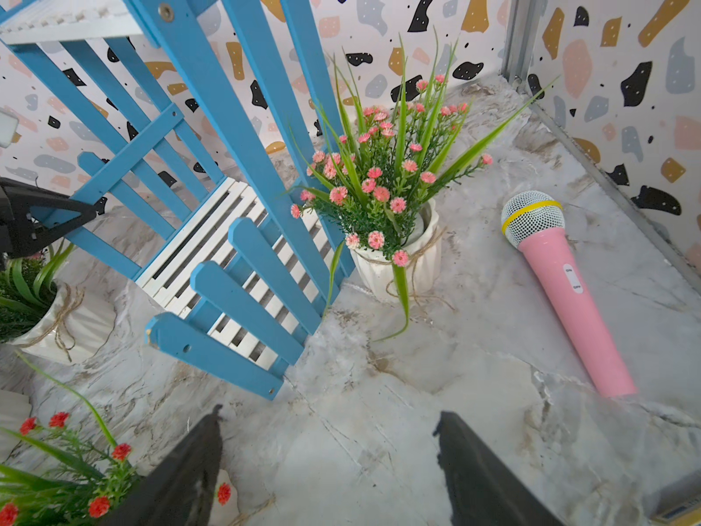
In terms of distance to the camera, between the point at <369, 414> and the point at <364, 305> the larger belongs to the point at <364, 305>.
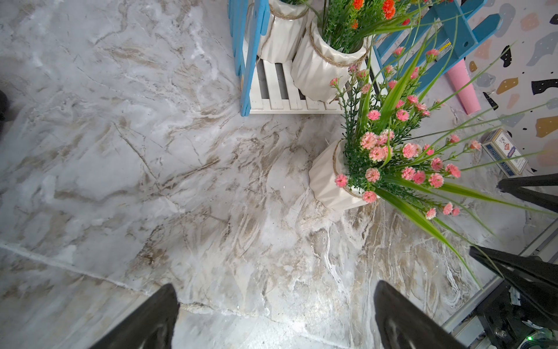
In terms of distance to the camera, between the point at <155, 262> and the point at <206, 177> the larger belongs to the point at <206, 177>.
